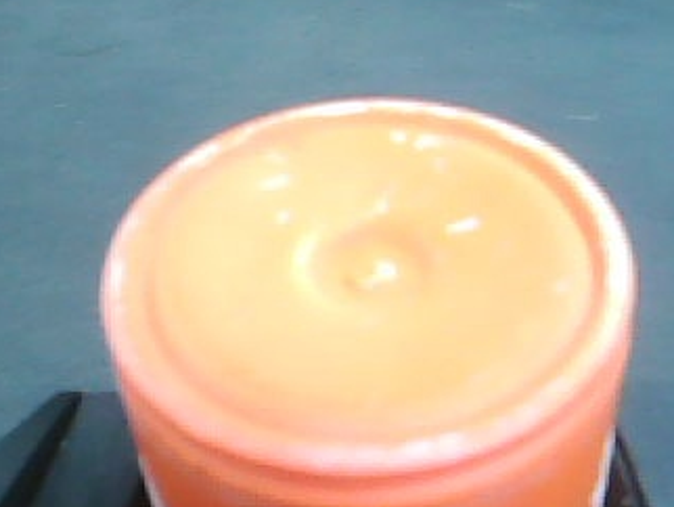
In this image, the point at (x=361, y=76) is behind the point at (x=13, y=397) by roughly 188 millimetres.
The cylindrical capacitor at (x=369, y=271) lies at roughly 94 millimetres from the camera.
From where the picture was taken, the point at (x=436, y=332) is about 88 millimetres away.
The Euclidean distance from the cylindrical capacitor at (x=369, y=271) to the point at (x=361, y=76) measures 479 millimetres.
